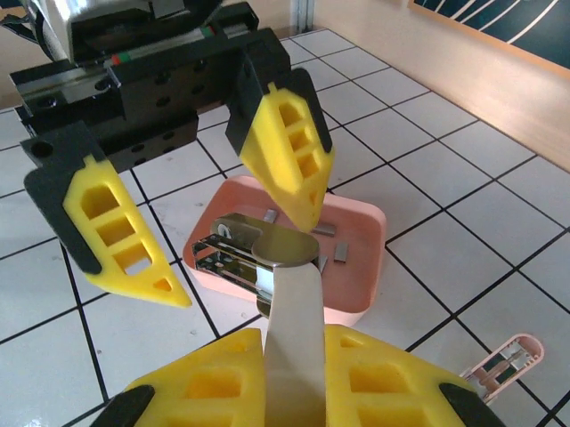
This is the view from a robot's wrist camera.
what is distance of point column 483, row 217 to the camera Roughly 42.0 centimetres from the viewpoint.
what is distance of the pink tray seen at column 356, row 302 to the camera Roughly 34.1 centimetres from the viewpoint.
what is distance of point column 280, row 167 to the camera Roughly 16.0 centimetres from the viewpoint.
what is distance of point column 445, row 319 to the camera Roughly 33.5 centimetres from the viewpoint.
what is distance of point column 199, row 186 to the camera Roughly 44.6 centimetres from the viewpoint.
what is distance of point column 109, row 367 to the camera Roughly 30.0 centimetres from the viewpoint.
